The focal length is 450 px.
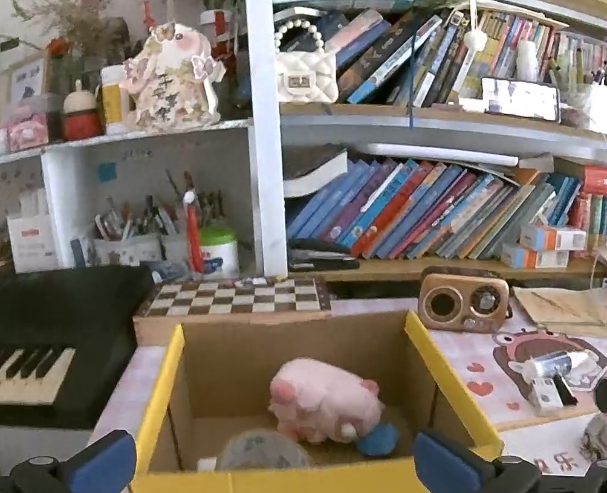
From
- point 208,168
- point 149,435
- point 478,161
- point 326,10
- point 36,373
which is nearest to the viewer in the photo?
point 149,435

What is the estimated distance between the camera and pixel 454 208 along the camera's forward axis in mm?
832

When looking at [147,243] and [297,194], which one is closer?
[297,194]

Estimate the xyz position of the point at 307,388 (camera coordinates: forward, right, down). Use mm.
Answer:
(385, 4, 125)

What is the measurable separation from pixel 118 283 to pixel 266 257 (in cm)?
25.0

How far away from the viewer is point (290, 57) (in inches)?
26.74

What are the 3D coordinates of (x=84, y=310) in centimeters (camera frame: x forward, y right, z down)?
(62.9, -33.3, 9.0)

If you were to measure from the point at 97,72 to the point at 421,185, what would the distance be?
2.044 ft

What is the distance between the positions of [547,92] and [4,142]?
1029mm

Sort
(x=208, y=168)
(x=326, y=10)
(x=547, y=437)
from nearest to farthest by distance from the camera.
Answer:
(x=547, y=437)
(x=326, y=10)
(x=208, y=168)

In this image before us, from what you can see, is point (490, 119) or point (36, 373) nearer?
point (36, 373)

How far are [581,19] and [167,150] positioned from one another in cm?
97.2

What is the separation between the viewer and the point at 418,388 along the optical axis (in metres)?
0.405

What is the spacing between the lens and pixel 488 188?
0.826 meters

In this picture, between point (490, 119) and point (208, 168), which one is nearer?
point (490, 119)

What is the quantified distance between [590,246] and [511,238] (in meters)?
0.200

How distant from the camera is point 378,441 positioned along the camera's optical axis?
378 millimetres

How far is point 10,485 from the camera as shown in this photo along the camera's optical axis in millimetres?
71

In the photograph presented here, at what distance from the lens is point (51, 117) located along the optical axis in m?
0.726

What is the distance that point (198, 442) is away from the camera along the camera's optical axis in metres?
0.413

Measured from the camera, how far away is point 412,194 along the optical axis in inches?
32.31

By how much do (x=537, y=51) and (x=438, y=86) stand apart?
0.231m

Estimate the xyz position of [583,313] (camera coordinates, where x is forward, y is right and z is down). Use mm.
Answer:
(680, 493, 97)
